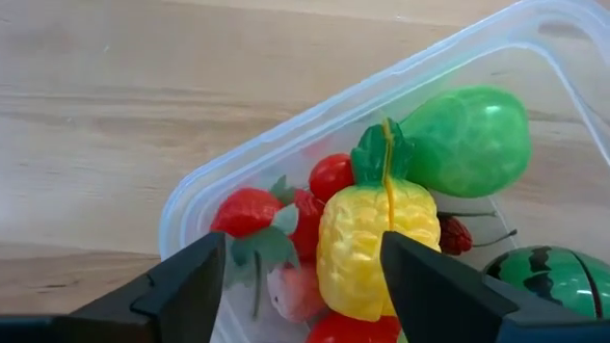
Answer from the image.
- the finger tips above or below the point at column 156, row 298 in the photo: Above
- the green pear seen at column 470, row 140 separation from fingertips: 78mm
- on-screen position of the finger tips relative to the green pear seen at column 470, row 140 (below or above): Below
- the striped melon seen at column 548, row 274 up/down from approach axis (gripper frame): Down 21mm
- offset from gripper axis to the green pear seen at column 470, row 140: Right 64mm; up 29mm
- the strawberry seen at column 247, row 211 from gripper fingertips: 42mm
